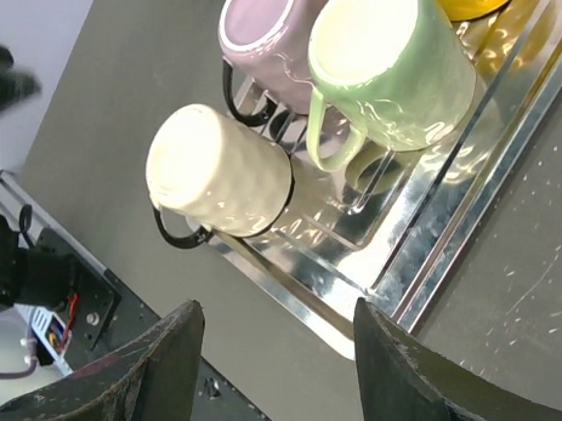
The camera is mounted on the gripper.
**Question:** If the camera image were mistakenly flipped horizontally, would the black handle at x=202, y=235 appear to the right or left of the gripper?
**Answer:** right

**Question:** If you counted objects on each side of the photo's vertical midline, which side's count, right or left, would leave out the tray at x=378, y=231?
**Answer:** left

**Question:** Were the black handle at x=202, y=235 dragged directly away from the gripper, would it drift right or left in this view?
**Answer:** left

